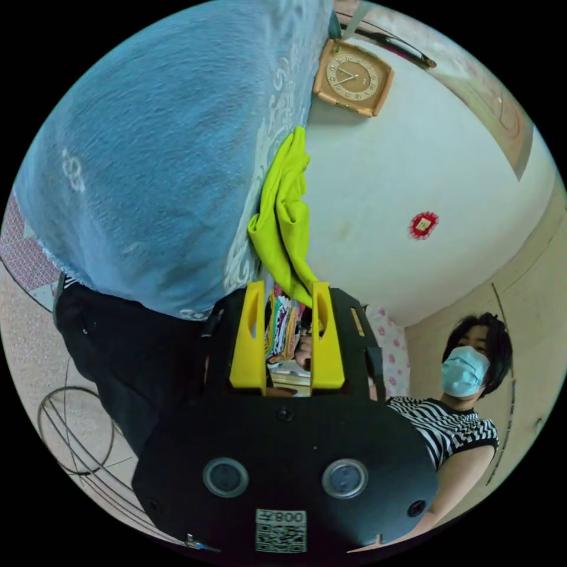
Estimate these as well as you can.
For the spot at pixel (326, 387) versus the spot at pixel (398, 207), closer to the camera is the spot at pixel (326, 387).
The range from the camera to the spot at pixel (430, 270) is 144 cm.
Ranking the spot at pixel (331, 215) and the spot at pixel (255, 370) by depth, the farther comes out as the spot at pixel (331, 215).
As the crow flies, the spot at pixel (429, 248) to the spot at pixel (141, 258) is 190 cm.
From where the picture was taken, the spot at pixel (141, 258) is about 7 cm away.
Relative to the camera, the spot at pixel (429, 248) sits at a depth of 122 cm.
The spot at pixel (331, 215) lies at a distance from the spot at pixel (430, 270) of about 135 cm.
